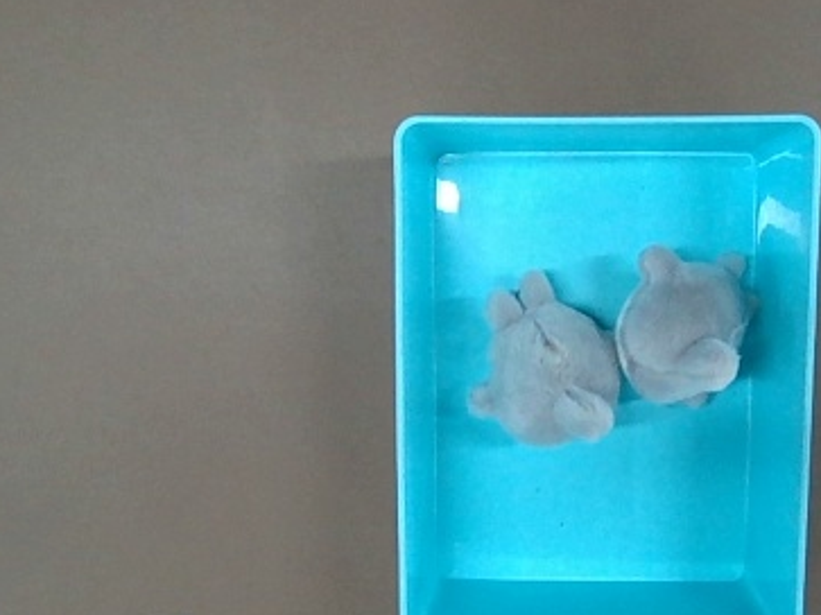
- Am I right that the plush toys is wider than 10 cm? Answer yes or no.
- No.
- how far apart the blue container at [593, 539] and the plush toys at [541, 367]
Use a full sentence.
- distance from the blue container to the plush toys is roughly 15.6 cm
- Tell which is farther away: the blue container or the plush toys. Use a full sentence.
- Looking at the blue container and the plush toys, the one further back is the blue container.
